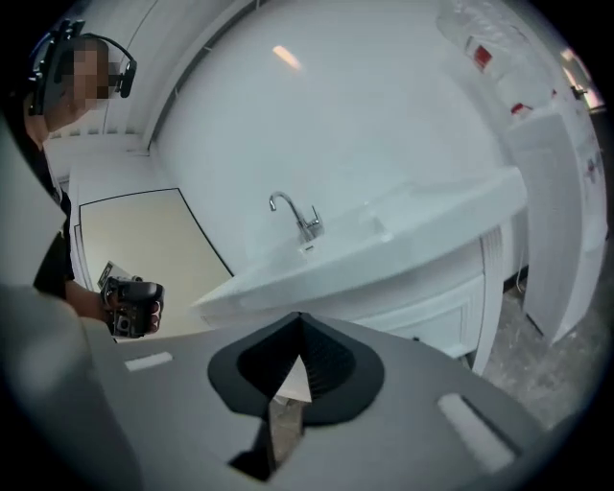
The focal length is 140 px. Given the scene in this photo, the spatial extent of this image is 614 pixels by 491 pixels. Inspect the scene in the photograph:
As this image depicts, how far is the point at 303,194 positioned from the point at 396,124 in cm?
54.6

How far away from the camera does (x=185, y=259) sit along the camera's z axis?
2.873ft

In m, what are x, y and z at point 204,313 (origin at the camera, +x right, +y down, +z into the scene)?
(-0.379, 0.271, 0.459)

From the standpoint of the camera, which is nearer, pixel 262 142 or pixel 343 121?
pixel 343 121

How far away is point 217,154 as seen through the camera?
2.745ft

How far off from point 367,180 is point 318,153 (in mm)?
261

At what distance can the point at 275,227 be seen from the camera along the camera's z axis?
0.833 meters

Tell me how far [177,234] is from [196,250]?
0.653 ft

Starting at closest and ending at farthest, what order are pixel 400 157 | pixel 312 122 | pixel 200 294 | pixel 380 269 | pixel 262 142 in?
pixel 380 269 → pixel 400 157 → pixel 312 122 → pixel 262 142 → pixel 200 294

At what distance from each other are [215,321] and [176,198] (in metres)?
1.206

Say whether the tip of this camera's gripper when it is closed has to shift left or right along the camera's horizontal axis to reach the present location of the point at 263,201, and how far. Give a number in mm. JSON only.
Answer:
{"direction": "left", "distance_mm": 229}

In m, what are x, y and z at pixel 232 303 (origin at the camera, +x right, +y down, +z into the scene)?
(-0.192, 0.165, 0.351)

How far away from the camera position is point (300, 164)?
670 millimetres

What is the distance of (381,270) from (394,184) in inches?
21.22

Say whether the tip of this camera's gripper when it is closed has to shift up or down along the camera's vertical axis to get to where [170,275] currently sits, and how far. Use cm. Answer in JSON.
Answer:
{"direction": "down", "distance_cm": 16.7}

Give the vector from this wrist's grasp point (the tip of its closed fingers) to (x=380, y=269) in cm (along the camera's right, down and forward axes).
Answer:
(11.7, -1.3, 8.6)

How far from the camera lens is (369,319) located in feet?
0.866

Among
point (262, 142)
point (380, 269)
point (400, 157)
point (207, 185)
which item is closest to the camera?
point (380, 269)

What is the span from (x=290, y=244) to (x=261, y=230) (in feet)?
0.703

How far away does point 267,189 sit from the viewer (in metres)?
0.778

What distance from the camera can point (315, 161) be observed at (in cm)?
64.2

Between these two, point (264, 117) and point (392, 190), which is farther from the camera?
point (264, 117)

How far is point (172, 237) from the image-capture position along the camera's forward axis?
34.34 inches

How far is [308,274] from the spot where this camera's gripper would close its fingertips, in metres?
0.127

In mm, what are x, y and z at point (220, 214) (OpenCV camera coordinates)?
(-619, -207, 977)

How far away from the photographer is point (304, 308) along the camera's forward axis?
31.5 cm

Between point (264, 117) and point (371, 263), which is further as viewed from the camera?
point (264, 117)
